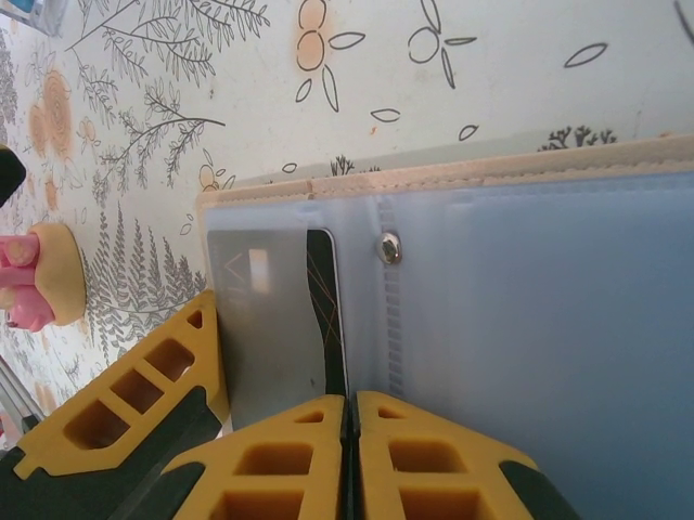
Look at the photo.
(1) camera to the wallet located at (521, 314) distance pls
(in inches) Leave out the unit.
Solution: 3.0
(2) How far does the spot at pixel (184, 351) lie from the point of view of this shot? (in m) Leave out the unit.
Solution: 0.124
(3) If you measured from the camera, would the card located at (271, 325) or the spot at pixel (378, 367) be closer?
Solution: spot at pixel (378, 367)
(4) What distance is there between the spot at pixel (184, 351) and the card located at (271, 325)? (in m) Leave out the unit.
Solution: 0.027
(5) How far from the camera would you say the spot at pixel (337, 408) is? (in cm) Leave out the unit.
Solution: 8.2
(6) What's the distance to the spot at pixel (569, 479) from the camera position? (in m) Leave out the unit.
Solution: 0.078
